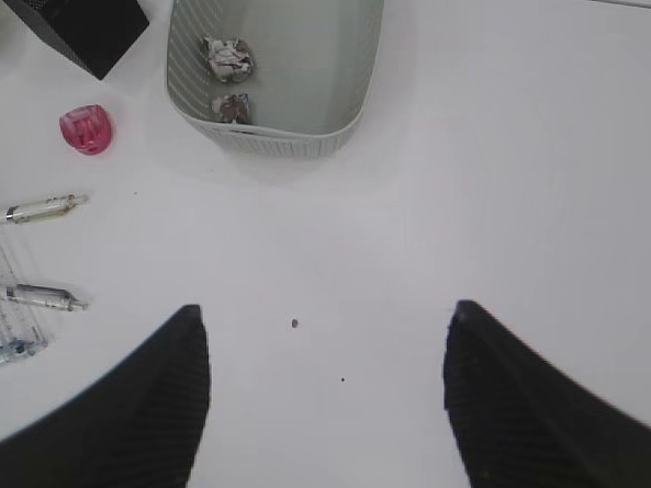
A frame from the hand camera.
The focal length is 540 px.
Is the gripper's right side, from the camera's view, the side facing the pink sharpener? No.
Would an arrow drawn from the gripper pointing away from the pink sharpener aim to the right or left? Right.
